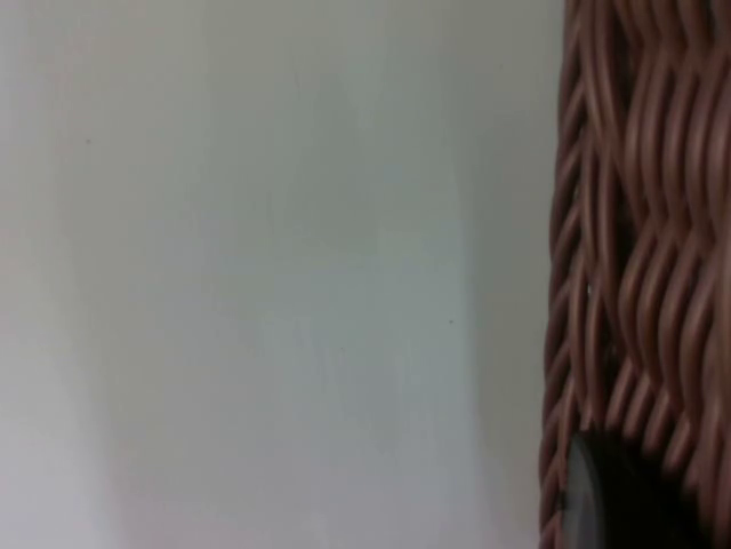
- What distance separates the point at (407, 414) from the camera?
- 9.9in
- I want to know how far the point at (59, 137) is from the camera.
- 7.6in
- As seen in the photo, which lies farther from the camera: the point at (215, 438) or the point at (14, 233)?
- the point at (215, 438)
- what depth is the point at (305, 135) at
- 8.7in
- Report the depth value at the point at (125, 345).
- 8.2in
